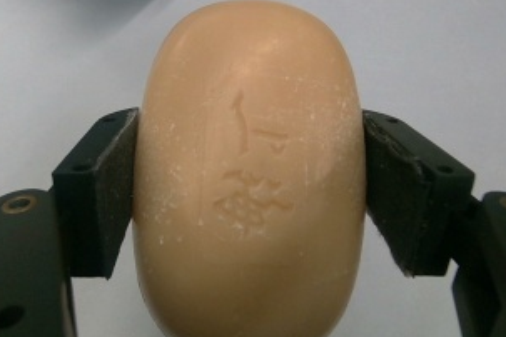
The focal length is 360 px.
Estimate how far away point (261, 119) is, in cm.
8.5
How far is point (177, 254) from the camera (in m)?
0.082
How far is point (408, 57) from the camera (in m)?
0.209
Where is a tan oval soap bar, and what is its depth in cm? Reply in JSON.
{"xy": [249, 209], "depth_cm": 8.1}
